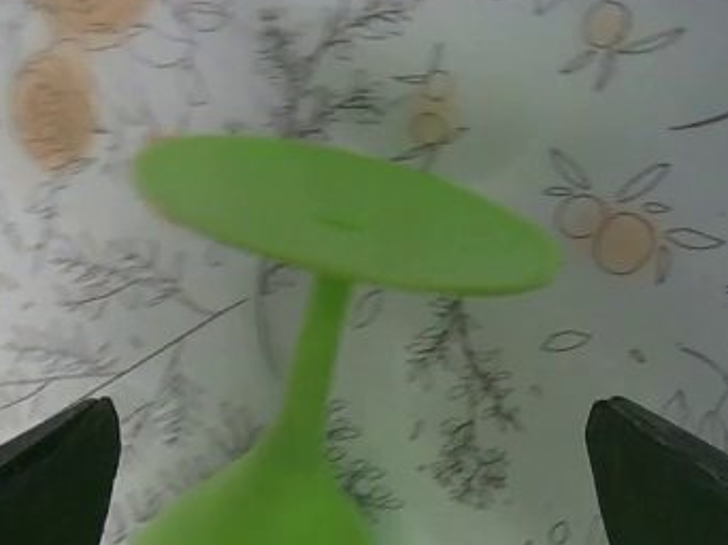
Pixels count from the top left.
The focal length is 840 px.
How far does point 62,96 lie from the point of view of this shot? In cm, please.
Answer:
21.3 cm
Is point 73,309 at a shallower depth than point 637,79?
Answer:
No
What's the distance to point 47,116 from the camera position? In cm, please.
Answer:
21.6 cm
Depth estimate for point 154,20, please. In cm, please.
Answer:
19.7 cm
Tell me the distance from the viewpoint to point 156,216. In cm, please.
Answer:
21.1 cm
